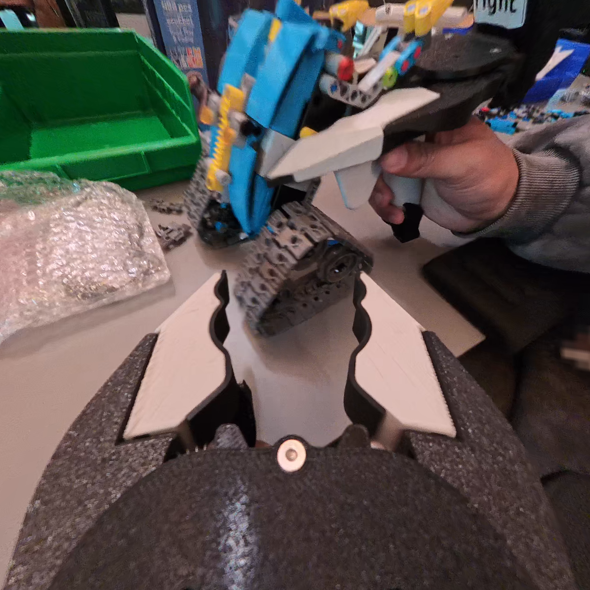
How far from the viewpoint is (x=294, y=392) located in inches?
6.76

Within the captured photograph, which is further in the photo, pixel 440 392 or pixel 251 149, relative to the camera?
pixel 251 149

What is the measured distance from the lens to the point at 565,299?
0.212m

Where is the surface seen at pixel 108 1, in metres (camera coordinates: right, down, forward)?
(-0.744, -1.168, 0.985)

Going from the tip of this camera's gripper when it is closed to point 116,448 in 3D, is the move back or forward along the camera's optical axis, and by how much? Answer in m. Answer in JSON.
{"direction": "back", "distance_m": 0.097}

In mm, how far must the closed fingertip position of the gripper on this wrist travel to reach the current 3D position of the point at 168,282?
135

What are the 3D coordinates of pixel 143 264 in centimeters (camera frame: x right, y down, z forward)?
(-13.3, -2.7, 21.7)

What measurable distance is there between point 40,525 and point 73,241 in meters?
0.237

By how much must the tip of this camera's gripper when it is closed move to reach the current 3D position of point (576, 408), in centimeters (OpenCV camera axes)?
(22.2, 10.4, 4.2)

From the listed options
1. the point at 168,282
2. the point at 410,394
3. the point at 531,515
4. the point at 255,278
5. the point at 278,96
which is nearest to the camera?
the point at 531,515

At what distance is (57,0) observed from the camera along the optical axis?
47.09 inches

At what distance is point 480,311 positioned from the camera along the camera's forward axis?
0.672 ft

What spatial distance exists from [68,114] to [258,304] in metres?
0.534

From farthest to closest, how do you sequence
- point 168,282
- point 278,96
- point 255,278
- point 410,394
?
point 168,282 → point 255,278 → point 278,96 → point 410,394

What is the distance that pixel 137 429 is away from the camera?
0.060 metres

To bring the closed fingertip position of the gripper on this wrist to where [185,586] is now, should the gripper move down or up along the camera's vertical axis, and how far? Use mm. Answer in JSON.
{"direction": "down", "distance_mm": 58}

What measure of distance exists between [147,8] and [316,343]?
1.671 feet

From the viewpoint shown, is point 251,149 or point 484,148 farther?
point 484,148

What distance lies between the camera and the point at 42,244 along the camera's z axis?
20.5cm

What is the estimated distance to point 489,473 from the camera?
52 mm

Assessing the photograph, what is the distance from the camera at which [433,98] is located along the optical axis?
0.432ft

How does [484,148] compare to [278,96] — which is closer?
[278,96]

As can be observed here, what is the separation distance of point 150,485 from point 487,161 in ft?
0.740

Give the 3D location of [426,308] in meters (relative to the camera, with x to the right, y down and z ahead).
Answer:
(0.118, 0.012, 0.222)

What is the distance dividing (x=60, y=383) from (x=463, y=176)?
0.994 ft

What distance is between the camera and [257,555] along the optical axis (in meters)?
0.039

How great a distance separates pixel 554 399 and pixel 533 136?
0.214 metres
